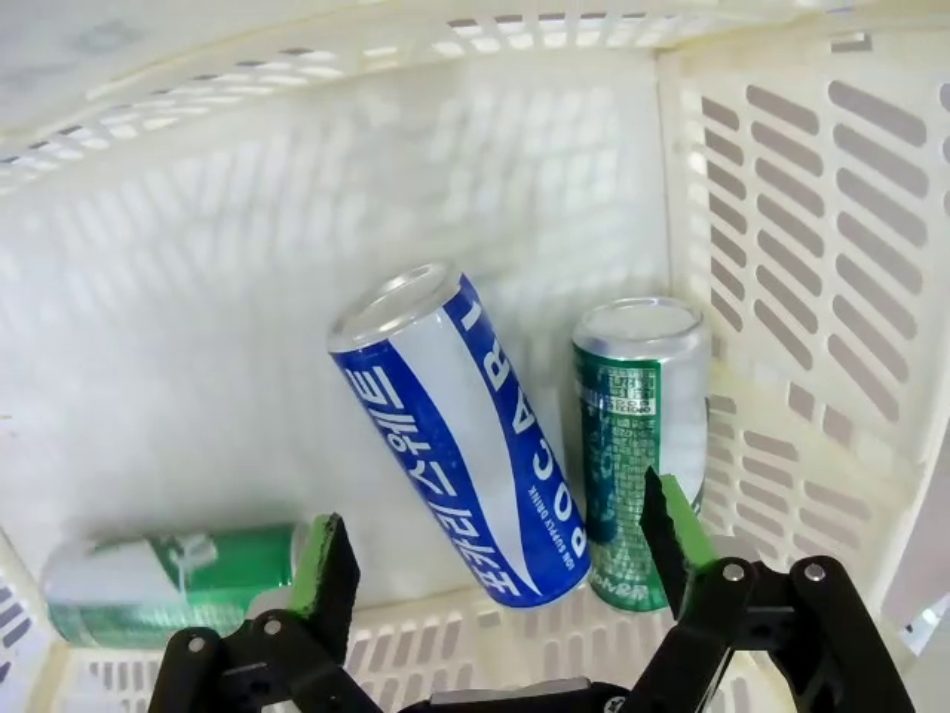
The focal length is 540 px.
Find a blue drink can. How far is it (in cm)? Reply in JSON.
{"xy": [453, 431], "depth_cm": 16.4}
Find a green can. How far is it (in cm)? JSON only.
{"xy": [643, 431], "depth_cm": 18.3}
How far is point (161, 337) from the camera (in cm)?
18.6
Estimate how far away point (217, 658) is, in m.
0.082
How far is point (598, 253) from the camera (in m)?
0.205
